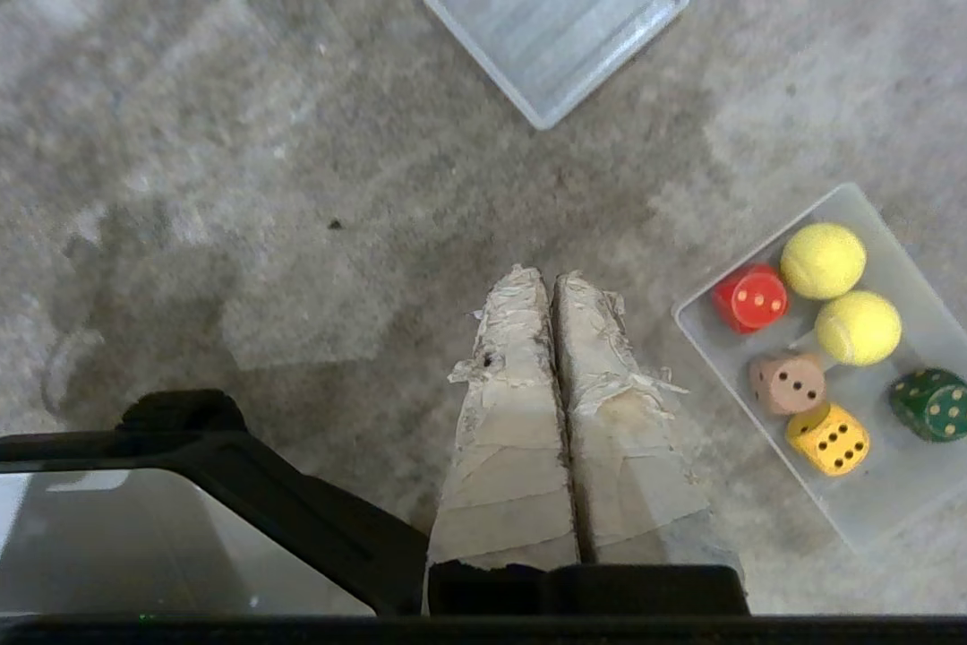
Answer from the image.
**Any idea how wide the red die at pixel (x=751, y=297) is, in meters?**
It's about 0.055 meters across.

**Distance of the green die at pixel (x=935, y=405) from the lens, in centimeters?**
48.4 centimeters or so.

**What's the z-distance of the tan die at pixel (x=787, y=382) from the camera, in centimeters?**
Close to 49.1 centimeters.

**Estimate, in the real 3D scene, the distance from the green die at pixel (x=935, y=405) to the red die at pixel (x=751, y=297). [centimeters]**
It comes to 18.1 centimeters.

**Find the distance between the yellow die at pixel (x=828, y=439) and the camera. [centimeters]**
49.6 centimeters.

